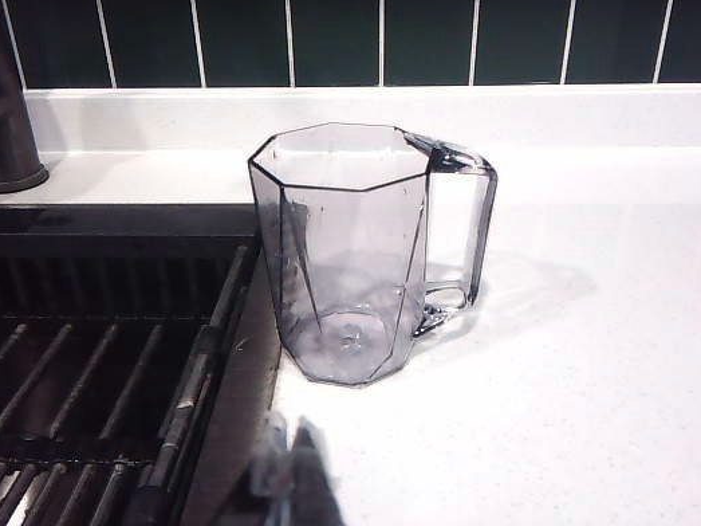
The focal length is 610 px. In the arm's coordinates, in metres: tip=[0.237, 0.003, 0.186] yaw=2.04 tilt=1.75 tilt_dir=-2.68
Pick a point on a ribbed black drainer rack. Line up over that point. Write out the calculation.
Ribbed black drainer rack: pixel (63, 371)
Spot straight below the gripper: below the image
Offset right in the image ≈ -0.179 m
Offset up in the image ≈ 0.241 m
Image right, in the arm's axes = (cos(yaw), sin(yaw)) = (cos(2.04), sin(2.04)) = (-0.452, 0.892)
Image up, in the arm's axes = (-sin(yaw), cos(yaw)) = (-0.892, -0.452)
Move = offset right · image right + offset up · image up = -0.179 · (-0.452, 0.892) + 0.241 · (-0.892, -0.452) = (-0.134, -0.269) m
Target = tip + move = (0.237, 0.003) + (-0.134, -0.269) = (0.103, -0.266) m
Length of the move = √((-0.134)² + (-0.269)²) = 0.301 m
Lined up before moving (within 0.02 m)? 0.301 ≥ 0.02, so no
